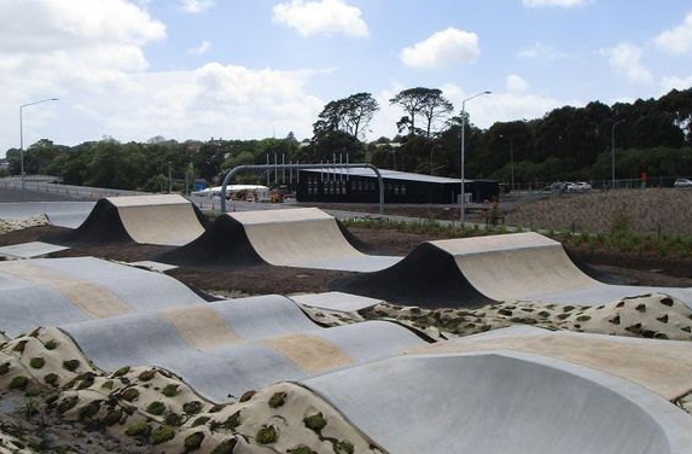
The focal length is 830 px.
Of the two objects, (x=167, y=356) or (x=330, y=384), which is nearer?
(x=330, y=384)

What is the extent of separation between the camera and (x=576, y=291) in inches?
721

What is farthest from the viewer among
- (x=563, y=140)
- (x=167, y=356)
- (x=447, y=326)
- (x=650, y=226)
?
(x=563, y=140)

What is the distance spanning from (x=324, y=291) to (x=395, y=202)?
35.7 m

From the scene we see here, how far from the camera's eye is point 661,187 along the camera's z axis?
53.9 m

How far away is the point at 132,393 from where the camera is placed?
9.47 meters

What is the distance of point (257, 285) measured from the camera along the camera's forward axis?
19.9 metres

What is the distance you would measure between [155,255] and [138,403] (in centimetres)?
1648

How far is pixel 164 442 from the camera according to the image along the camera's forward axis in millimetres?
8437

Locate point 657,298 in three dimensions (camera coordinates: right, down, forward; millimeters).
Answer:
(4953, 1149, 13526)

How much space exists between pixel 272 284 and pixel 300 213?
7.78m

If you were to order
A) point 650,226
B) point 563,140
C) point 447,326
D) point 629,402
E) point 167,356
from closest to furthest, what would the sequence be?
1. point 629,402
2. point 167,356
3. point 447,326
4. point 650,226
5. point 563,140

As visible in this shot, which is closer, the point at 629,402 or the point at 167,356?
the point at 629,402

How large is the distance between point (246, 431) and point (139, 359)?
339 centimetres

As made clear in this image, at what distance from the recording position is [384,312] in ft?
51.3

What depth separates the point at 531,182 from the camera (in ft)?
235

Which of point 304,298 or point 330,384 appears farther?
point 304,298

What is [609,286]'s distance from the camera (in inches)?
744

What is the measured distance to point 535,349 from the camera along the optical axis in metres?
9.87

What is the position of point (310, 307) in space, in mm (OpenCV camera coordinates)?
(-634, 1451, 15007)

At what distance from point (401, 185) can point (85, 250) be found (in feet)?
98.6

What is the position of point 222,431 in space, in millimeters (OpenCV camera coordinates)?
(-1223, 2033, 8190)

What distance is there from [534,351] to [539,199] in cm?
4322
